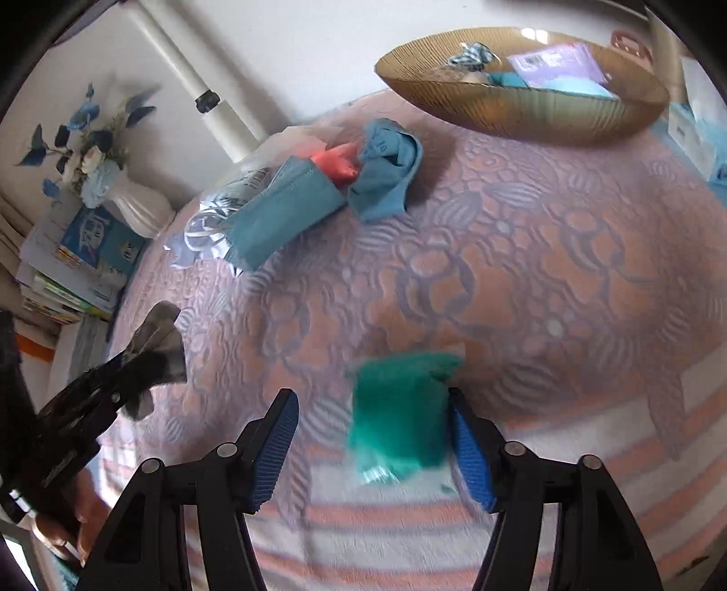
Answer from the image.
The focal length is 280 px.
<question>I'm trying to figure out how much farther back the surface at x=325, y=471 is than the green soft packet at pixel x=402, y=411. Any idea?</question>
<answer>3.1 cm</answer>
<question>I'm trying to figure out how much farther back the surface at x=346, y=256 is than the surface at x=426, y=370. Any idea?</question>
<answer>7.4 cm</answer>
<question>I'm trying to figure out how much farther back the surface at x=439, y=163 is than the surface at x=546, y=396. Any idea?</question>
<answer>8.4 cm</answer>
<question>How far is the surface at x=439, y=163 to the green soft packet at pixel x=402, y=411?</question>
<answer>18.2 cm</answer>
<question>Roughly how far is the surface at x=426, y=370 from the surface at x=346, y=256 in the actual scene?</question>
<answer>10.4 cm</answer>
